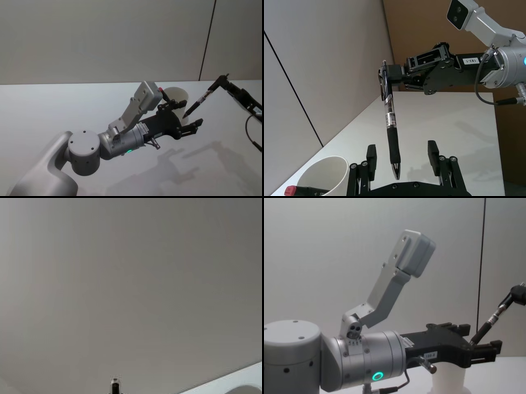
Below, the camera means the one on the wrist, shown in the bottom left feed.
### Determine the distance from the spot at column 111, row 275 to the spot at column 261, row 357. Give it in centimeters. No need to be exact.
~29 centimeters

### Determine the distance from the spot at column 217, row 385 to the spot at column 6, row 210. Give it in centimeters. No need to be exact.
~51 centimeters

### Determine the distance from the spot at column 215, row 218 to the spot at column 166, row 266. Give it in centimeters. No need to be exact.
~11 centimeters

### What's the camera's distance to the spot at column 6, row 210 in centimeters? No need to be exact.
~56 centimeters

